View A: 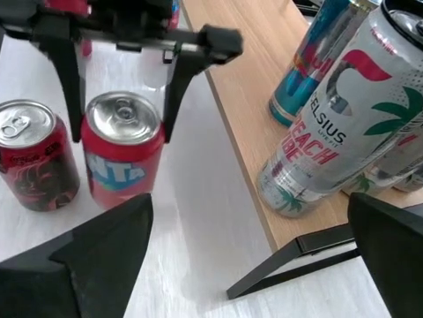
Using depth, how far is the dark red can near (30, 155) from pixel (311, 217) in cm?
24.4
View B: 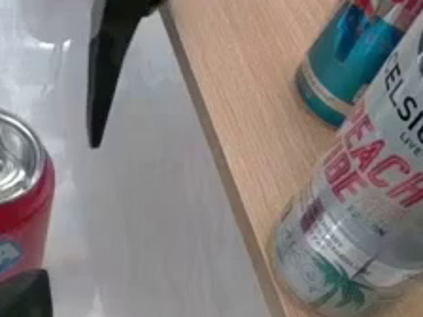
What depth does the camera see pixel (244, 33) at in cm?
32.5
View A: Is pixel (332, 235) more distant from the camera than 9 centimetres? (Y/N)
Y.
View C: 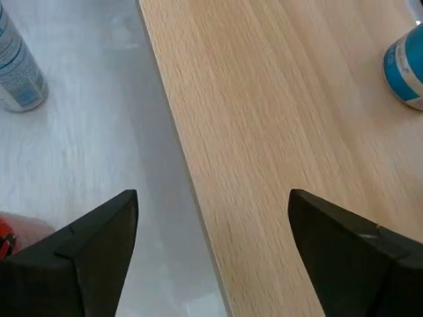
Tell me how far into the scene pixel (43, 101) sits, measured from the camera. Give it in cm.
28.1
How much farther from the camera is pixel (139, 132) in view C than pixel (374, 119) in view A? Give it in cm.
16.3
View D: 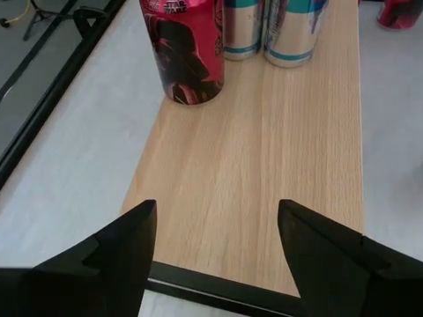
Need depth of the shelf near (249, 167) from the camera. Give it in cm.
25.4
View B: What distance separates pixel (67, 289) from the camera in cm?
36.7
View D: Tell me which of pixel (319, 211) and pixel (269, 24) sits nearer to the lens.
pixel (319, 211)
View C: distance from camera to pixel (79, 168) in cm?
27.4
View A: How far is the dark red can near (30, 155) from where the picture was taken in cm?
25.0
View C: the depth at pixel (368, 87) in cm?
19.8
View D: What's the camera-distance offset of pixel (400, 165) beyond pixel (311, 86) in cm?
11.5
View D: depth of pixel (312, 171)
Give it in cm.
24.9
